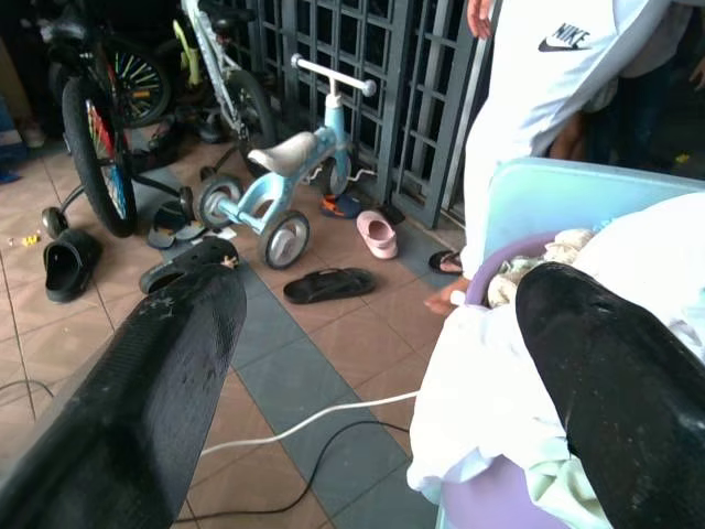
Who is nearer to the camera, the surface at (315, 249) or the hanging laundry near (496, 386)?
hanging laundry near (496, 386)
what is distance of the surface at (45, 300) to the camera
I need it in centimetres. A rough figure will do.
112
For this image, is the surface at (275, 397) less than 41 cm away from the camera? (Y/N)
N
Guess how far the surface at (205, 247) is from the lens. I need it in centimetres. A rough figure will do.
117
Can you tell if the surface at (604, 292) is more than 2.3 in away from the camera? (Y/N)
Y
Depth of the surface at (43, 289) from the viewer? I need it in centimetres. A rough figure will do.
115
